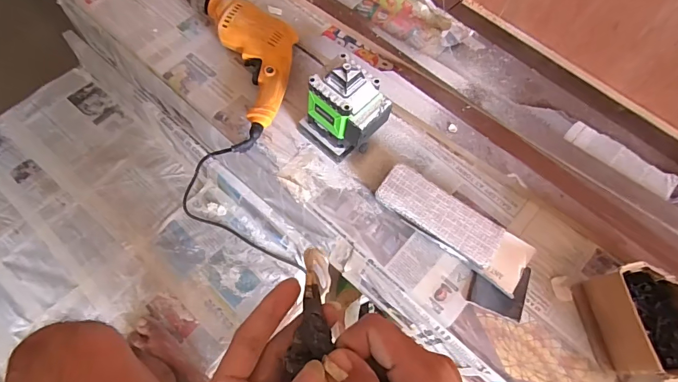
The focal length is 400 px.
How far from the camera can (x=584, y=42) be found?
2.241 ft

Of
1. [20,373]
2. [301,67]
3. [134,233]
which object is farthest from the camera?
[134,233]

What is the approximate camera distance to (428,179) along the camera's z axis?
66.4 centimetres

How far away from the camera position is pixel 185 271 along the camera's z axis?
0.833 m

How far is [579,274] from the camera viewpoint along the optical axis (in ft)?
2.027

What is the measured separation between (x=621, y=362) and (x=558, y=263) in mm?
148

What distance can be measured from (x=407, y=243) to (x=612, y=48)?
0.459 m

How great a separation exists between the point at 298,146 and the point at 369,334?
459 millimetres

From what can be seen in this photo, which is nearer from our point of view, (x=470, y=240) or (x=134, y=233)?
(x=470, y=240)

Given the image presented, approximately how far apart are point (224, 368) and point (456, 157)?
52.7 cm

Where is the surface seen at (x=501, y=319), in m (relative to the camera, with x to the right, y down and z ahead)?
(0.231, 0.183, 0.577)

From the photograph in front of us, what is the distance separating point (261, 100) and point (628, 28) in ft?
1.885

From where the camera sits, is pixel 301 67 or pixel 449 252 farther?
pixel 301 67

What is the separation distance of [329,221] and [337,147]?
0.116 m

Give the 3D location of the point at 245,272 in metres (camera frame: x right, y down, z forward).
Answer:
(-0.195, 0.169, 0.829)

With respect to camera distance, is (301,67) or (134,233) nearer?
(301,67)

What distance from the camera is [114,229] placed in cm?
85.8

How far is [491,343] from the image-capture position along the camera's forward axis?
0.564 m

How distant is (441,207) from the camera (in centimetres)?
61.0

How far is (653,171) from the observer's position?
2.259 ft

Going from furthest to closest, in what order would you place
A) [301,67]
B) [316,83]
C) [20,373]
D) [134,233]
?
[134,233]
[301,67]
[316,83]
[20,373]

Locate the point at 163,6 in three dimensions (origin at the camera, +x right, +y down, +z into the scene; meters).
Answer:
(-0.332, -0.349, 0.752)

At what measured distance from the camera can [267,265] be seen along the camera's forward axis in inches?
33.16
